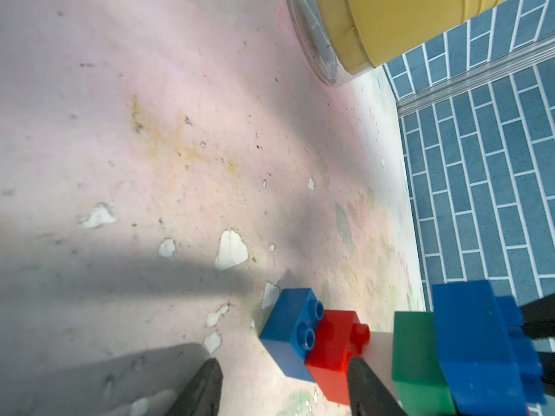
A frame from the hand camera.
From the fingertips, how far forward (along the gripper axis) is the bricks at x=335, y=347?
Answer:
~0.015m.
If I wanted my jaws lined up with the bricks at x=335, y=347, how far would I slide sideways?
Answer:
Right: 0.024m.
